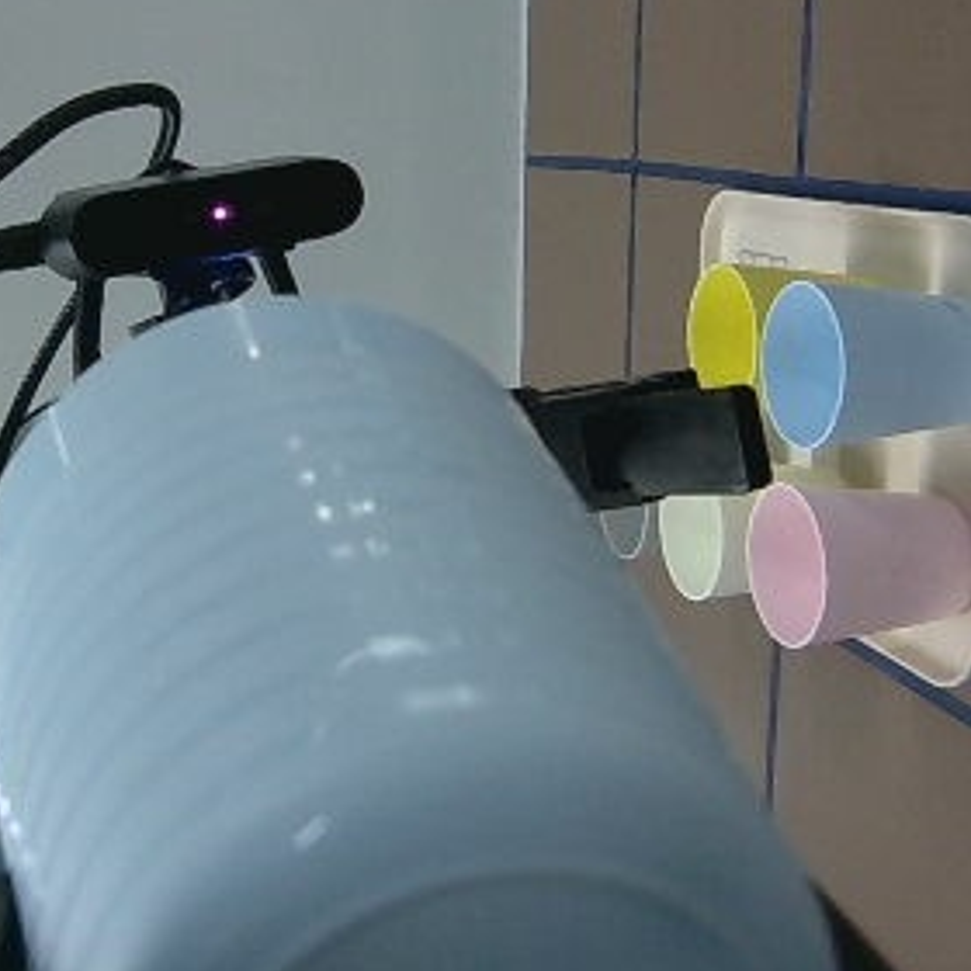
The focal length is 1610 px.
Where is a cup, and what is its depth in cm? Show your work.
Position in the image: (844, 560)
Edge pixels: (861, 490), (861, 632)
Size in the image = 632 - 490 = 142 px
True size: about 6.5 cm
Depth = focal length * true size / size in the image = 1610 * 6.5 / 142 = 73.7 cm
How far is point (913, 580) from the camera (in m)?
0.728
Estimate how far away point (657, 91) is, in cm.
108.7
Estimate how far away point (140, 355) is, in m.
0.161
